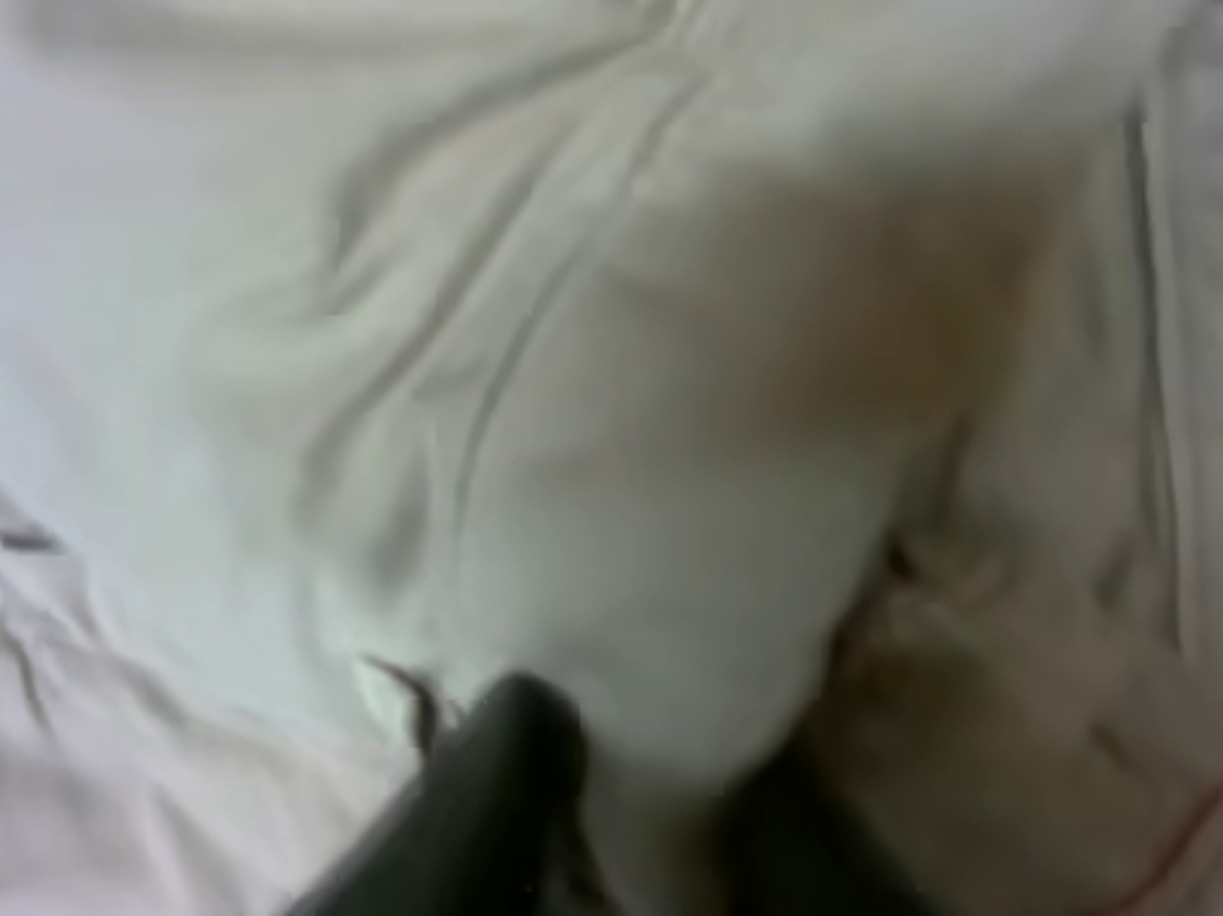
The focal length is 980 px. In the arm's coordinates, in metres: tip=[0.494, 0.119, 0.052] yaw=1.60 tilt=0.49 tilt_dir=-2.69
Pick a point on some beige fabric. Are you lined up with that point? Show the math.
Beige fabric: pixel (419, 286)
Where the gripper would land: (702, 600)
Error right in the picture ≈ -0.050 m
Error up in the picture ≈ 0.050 m
Picture right, in the arm's axes = (cos(yaw), sin(yaw)) = (cos(1.60), sin(1.60)) = (-0.029, 1.000)
Picture up, in the arm's axes = (-sin(yaw), cos(yaw)) = (-1.000, -0.029)
Move = error right × picture right + error up × picture up = -0.050 × (-0.029, 1.000) + 0.050 × (-1.000, -0.029) = (-0.049, -0.051) m
Goal = tip + move = (0.494, 0.119) + (-0.049, -0.051) = (0.445, 0.068) m
Distance to move = √((-0.049)² + (-0.051)²) = 0.071 m
Lined up (within 0.02 m)? 0.071 ≥ 0.02, so no
